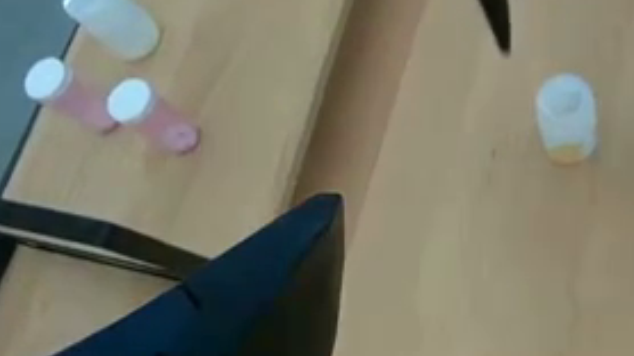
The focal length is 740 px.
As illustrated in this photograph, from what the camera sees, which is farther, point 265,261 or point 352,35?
point 352,35

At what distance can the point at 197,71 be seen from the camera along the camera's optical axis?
0.50 meters

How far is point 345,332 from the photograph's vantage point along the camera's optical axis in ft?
1.50

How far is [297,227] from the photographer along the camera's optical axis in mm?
95

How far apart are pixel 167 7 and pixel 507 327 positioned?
1.034 ft

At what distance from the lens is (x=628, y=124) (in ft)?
1.42

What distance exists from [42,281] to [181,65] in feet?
0.59

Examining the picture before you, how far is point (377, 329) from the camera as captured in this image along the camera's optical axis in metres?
0.45

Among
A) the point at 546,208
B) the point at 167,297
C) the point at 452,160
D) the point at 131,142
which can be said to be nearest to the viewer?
the point at 167,297

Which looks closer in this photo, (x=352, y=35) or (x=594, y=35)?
(x=594, y=35)

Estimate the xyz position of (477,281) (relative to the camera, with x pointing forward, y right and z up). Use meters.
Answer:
(0.437, 0.096, -0.062)

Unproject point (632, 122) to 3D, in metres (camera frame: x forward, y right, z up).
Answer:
(0.431, 0.194, 0.034)

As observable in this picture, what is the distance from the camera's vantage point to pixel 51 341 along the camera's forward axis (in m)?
0.53

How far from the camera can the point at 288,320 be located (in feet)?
0.27

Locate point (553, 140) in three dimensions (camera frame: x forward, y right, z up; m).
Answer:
(0.410, 0.136, 0.021)

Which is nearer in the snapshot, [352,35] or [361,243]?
[361,243]

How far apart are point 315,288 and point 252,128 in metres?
0.39

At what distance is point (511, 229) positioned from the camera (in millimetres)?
438

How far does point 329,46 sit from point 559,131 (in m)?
0.16

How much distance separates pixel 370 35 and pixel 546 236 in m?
0.19

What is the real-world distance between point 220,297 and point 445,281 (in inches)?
14.99

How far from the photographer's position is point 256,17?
1.643 feet

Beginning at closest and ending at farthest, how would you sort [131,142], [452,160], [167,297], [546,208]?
[167,297]
[546,208]
[452,160]
[131,142]
